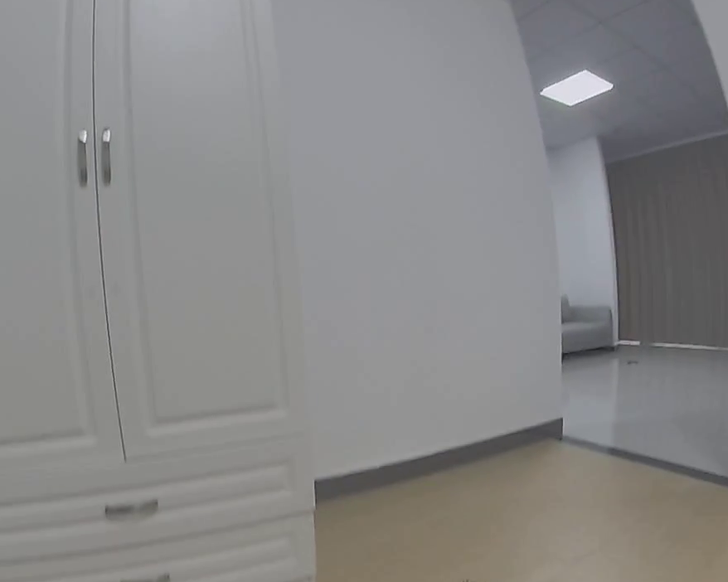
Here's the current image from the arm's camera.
The spot at pixel column 384, row 365 and the spot at pixel column 484, row 147 differ in depth, and the closer of them is the spot at pixel column 384, row 365.
In camera coordinates, the spot at pixel column 306, row 542 has a depth of 34 in.
The picture puts the spot at pixel column 42, row 571 at a depth of 22 in.
For the spot at pixel column 593, row 196 versus the spot at pixel column 237, row 243, the deeper object is the spot at pixel column 593, row 196.
Looking through the camera, the spot at pixel column 143, row 257 is about 29 in away.
The straight-line distance between the spot at pixel column 484, row 147 and the spot at pixel column 143, row 257 is 67 in.
